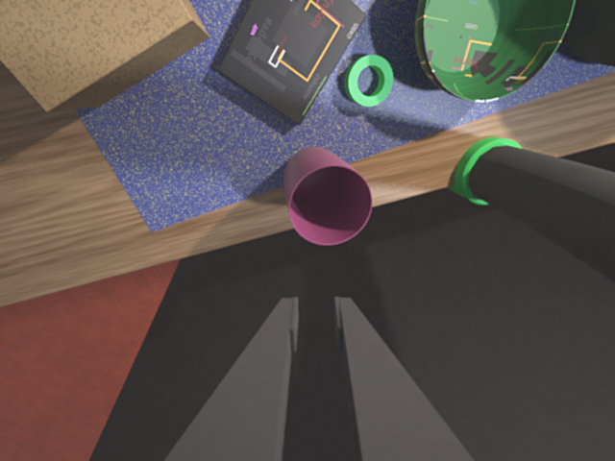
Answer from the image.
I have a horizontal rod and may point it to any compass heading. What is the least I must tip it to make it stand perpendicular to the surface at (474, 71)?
about 43 degrees
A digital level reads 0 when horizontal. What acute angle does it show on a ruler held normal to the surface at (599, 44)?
about 8 degrees
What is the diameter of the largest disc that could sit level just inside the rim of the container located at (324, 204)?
about 8 cm
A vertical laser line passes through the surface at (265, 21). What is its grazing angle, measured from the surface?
about 90 degrees
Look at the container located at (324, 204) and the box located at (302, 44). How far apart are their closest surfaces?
about 3 cm
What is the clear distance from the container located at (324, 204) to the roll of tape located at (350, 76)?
about 6 cm
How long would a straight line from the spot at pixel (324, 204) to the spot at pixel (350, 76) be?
about 15 cm
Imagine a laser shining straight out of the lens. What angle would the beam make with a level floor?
about 63 degrees
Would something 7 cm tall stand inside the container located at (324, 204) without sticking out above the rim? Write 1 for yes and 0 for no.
1
